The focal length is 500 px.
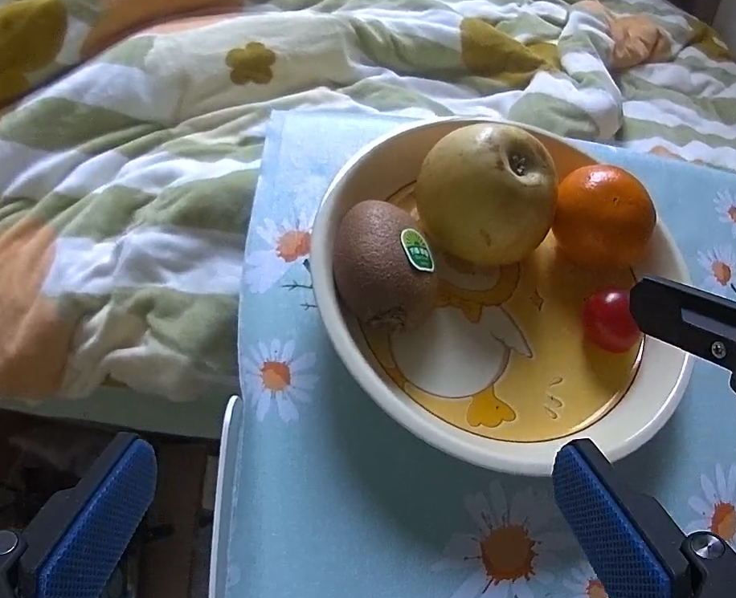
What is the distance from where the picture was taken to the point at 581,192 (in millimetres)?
228

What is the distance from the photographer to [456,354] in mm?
226

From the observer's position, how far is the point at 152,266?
0.43m

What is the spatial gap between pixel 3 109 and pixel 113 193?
26.5 centimetres

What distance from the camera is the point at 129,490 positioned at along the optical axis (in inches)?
3.68

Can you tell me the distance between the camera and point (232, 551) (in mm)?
176

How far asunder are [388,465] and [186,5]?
71.1 centimetres

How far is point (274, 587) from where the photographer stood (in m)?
0.17

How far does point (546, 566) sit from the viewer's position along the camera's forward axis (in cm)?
18.5

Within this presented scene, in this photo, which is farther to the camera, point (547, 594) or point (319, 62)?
point (319, 62)

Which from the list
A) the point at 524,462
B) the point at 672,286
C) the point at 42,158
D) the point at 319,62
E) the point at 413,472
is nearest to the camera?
the point at 672,286

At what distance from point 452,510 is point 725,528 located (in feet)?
0.53

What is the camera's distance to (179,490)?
0.65m

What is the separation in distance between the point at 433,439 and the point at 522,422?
0.190 ft

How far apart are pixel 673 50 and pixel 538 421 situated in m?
0.97

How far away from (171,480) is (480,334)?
60.4 cm

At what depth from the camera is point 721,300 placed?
11.6cm

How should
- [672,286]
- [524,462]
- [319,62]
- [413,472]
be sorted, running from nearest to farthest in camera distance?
[672,286] < [524,462] < [413,472] < [319,62]

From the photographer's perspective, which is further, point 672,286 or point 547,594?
point 547,594

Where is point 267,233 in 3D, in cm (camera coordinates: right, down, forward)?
(-5.3, -3.5, 25.7)

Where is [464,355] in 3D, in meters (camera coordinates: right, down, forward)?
(0.045, 0.026, 0.227)

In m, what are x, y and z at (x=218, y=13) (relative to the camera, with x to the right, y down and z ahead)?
(-0.226, -0.437, 0.641)

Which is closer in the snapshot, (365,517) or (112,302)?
(365,517)
